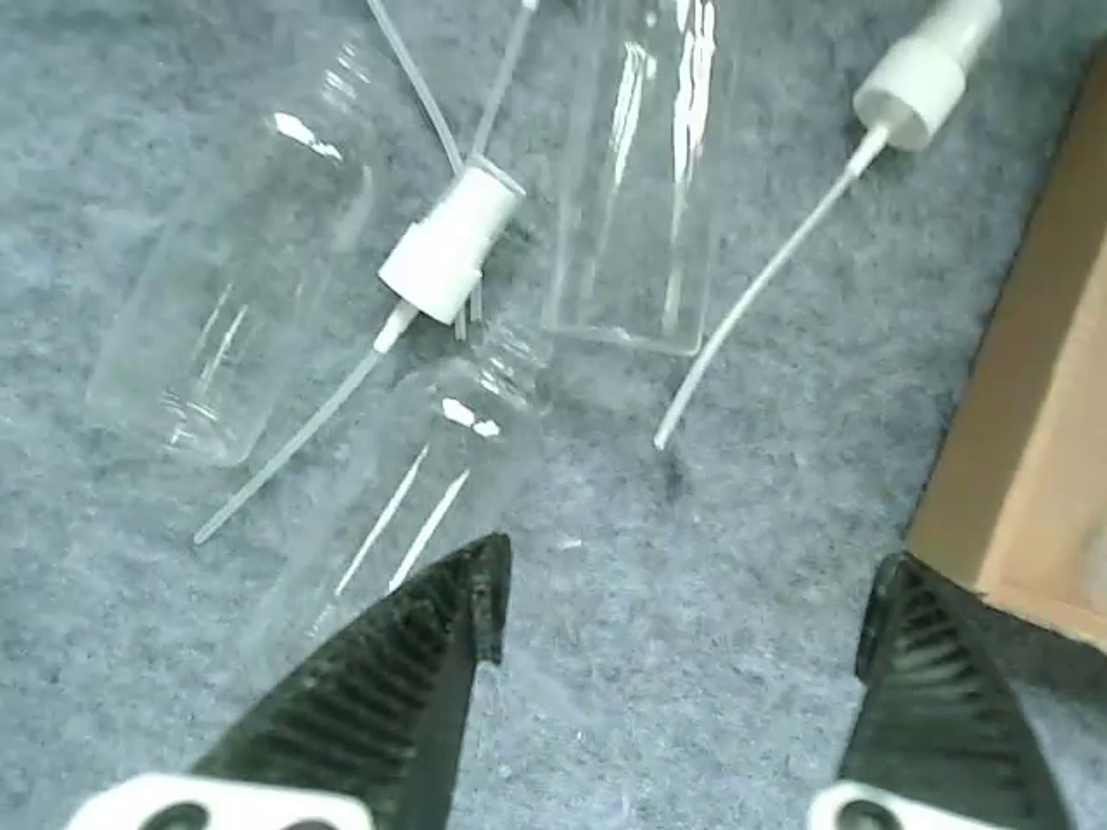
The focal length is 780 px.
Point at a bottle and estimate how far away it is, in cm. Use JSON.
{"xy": [198, 358], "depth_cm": 22.5}
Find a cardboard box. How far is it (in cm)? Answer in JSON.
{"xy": [1009, 523], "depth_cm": 18.8}
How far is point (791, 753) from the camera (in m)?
0.238
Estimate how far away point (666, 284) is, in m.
0.223
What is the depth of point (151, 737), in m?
0.236
